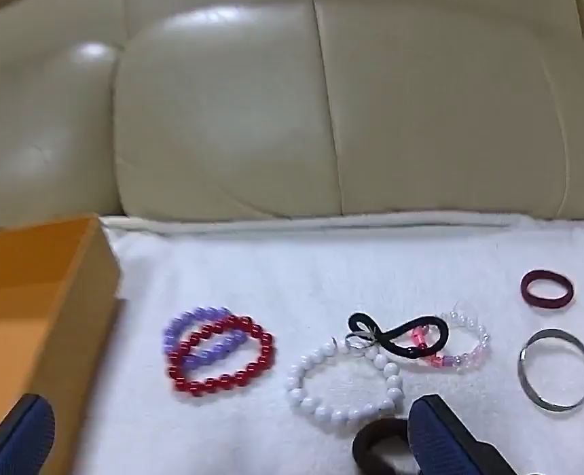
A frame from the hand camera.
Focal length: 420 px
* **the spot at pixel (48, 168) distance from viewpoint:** 16.9 inches
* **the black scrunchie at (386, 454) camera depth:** 7.6 inches
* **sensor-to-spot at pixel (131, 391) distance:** 9.3 inches
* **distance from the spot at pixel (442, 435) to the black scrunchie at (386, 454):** 4.9 inches
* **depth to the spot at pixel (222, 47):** 16.6 inches
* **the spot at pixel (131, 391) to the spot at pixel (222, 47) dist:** 14.2 inches
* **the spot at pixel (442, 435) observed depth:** 3.5 inches
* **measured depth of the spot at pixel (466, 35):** 16.0 inches
